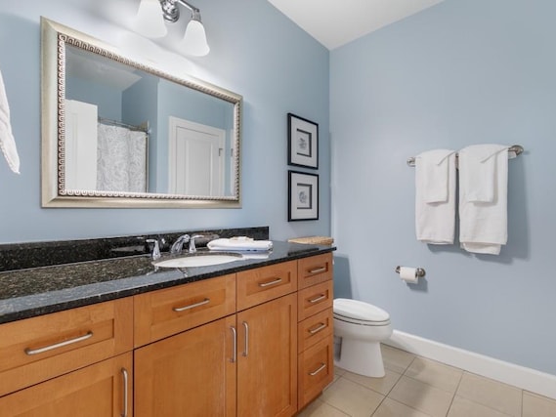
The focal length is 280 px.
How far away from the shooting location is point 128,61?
4.34 ft

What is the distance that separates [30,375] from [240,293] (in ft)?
2.17

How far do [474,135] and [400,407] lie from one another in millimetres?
1792

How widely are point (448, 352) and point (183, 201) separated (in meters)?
2.11

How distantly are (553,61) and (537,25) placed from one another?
25 cm

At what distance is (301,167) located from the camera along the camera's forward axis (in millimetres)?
2369

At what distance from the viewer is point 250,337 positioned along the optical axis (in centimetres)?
118

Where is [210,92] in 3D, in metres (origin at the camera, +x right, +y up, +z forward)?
(-0.41, 0.70, 1.69)

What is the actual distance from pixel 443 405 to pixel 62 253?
2097mm

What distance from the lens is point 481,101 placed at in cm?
198

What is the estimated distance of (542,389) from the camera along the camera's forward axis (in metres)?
1.76

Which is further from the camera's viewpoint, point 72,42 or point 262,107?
point 262,107

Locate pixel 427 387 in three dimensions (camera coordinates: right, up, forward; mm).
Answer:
(928, -1117, 1813)

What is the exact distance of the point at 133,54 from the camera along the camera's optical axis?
1.35 meters

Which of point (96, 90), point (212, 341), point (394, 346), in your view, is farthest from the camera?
point (394, 346)

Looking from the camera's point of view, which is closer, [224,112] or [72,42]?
[72,42]

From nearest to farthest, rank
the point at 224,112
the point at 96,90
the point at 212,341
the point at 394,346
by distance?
1. the point at 212,341
2. the point at 96,90
3. the point at 224,112
4. the point at 394,346

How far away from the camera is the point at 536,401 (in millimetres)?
1706

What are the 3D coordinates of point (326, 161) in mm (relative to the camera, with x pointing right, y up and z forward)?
(451, 441, 2684)

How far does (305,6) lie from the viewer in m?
2.13

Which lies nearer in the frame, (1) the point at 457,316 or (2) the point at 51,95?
(2) the point at 51,95

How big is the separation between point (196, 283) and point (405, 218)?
1.85 metres

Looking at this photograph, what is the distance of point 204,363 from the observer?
3.31 ft
